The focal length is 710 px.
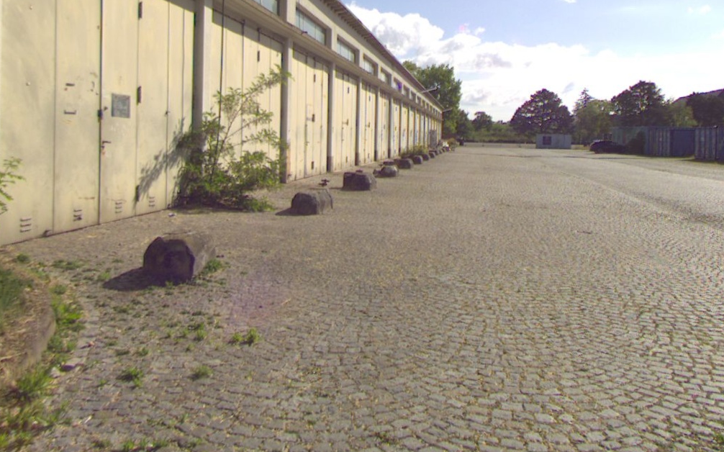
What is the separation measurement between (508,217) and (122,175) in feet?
21.7

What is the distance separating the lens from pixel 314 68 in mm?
21875

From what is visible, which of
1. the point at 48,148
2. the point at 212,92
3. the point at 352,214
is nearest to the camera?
the point at 48,148

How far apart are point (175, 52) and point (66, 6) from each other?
10.7ft

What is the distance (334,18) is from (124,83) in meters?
15.0

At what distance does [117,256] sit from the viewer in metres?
7.19

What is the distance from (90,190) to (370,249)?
378cm

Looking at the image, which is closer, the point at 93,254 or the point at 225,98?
the point at 93,254

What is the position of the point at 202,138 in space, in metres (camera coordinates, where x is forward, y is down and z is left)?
(12.61, -1.50, 2.87)

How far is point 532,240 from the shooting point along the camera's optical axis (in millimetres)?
10156

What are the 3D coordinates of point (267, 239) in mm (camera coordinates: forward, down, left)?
(8944, 152, 1189)

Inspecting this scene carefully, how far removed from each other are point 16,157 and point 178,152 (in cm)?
434

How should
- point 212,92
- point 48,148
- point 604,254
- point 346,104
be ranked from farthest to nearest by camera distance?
point 346,104 > point 212,92 > point 604,254 > point 48,148

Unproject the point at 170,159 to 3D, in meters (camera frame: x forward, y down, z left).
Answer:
(11.64, -1.05, 3.18)

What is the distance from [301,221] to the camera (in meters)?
10.9

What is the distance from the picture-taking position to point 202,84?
12.6 m

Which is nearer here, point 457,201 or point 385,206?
point 385,206

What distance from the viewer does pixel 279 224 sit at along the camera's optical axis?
10.3 meters

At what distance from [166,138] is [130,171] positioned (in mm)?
1327

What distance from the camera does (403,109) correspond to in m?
50.4

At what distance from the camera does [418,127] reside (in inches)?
2524

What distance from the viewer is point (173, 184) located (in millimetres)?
11876

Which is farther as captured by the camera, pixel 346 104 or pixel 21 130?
pixel 346 104
